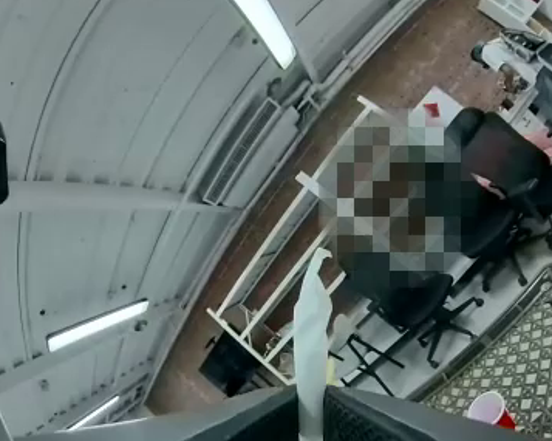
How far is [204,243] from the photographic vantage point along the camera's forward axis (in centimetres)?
359.1

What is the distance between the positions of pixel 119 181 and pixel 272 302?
1.932 metres

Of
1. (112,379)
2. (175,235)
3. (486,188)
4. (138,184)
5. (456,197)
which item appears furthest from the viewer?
(112,379)

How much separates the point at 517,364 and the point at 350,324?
1.746 m

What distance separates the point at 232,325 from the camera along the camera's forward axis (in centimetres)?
281.6

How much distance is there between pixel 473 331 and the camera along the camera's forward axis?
3.854 ft

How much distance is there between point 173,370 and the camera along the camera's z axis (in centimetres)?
405.7

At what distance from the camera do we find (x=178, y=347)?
3964 millimetres

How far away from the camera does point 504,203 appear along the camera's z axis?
1.297m

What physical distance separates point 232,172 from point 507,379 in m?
2.647

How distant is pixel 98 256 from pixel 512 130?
3546mm

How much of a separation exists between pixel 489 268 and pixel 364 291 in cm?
120.9

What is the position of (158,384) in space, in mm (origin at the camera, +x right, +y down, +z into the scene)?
(-2848, 3536, 4323)

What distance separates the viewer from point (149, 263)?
279.3cm

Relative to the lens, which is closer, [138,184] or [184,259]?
[138,184]

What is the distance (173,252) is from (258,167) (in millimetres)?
1584

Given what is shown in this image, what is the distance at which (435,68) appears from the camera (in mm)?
2413

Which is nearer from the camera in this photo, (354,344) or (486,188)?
(486,188)

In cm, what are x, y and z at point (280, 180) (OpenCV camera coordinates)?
(5.6, -53.5, 317.0)

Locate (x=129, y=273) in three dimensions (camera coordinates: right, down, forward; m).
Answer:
(-1.761, 0.548, 2.577)

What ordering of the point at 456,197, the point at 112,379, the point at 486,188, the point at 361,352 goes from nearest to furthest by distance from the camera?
the point at 486,188 < the point at 456,197 < the point at 361,352 < the point at 112,379

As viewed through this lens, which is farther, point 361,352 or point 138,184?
point 138,184

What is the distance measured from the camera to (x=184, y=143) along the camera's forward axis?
7.289 ft
